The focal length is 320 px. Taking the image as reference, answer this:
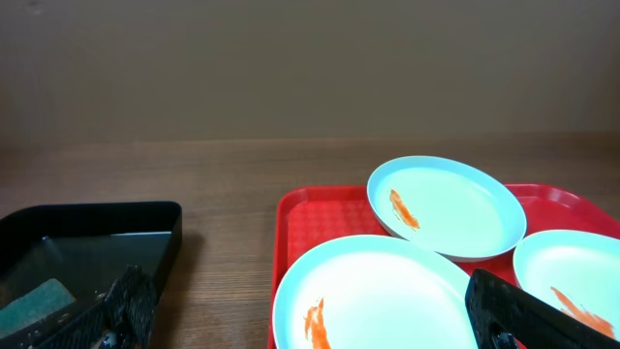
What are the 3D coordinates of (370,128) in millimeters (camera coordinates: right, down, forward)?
(122, -96, 638)

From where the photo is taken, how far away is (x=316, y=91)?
0.589 m

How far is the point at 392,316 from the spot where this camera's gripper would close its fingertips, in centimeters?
21.4

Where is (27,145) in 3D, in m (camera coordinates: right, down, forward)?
(-0.533, -0.056, 0.586)

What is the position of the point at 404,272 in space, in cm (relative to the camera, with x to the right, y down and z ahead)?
(9.3, 9.6, 31.1)

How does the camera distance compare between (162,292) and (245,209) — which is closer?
(162,292)

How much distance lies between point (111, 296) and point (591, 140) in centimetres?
85.2

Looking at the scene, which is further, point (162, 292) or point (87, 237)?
point (87, 237)

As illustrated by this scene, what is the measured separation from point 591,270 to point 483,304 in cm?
35.0

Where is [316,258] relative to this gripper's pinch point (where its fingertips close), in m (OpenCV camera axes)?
(0.007, 0.047, 0.212)

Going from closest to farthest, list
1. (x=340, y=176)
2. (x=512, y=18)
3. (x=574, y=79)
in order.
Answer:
1. (x=340, y=176)
2. (x=512, y=18)
3. (x=574, y=79)

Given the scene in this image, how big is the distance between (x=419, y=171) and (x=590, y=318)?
24.1cm

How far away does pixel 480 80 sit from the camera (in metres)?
0.608

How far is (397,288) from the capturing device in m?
0.299

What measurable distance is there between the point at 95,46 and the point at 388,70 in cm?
51.0

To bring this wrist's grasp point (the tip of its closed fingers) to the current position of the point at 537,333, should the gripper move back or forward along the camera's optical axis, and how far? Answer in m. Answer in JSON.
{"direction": "back", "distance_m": 0.030}

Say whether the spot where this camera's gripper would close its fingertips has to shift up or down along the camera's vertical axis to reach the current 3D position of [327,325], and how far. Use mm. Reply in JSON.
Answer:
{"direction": "down", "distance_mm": 93}

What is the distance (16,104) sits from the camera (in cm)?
55.9

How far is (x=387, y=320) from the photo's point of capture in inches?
10.70

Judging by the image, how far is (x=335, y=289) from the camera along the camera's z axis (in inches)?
11.57

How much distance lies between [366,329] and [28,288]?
0.322m

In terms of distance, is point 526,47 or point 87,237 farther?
point 526,47

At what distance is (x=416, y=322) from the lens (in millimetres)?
270

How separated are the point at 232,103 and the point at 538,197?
1.703 ft

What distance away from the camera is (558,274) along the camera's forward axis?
1.046 ft

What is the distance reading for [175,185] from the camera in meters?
0.467

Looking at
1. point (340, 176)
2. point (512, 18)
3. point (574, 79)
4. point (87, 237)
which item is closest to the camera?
point (87, 237)
